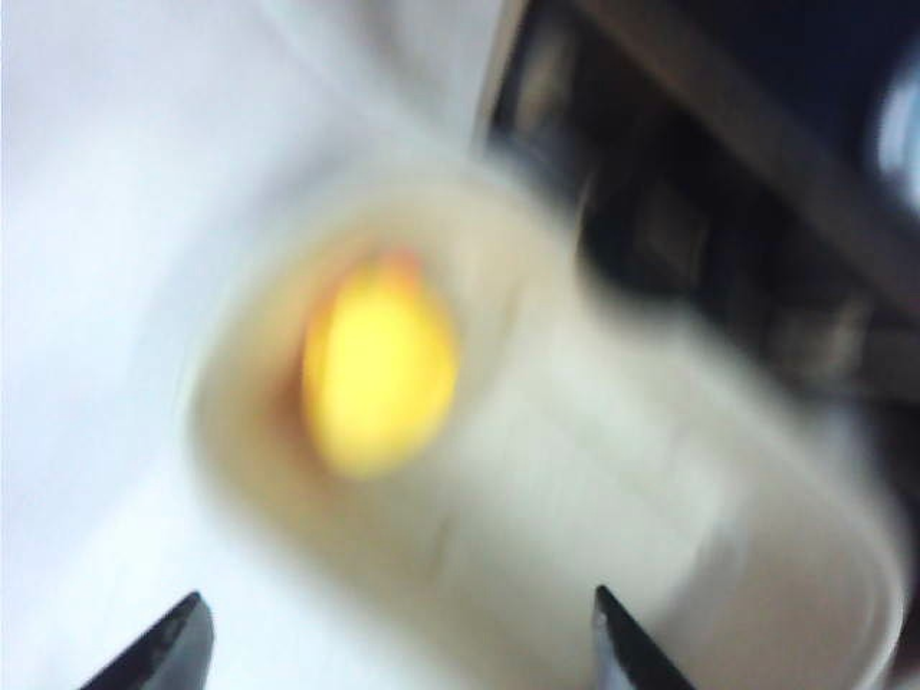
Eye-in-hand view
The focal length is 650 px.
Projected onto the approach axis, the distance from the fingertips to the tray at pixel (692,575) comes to 8.2 centimetres.
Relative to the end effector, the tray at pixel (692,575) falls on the right.
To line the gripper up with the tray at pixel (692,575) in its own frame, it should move 8.0 centimetres to the right and 9.5 centimetres down.
